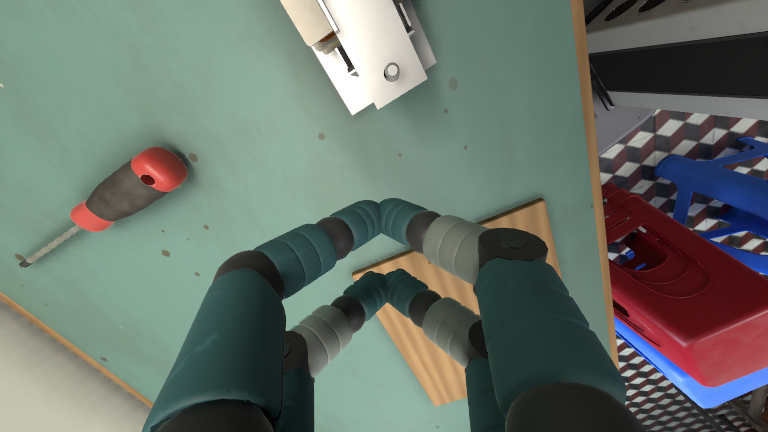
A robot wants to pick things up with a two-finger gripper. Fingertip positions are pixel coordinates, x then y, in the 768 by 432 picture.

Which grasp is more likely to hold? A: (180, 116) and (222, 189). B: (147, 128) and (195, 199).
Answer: B

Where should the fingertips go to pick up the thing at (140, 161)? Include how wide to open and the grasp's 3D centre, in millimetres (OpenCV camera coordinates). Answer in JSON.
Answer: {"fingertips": [[108, 161], [163, 214]], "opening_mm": 53, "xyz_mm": [-201, -22, 228]}

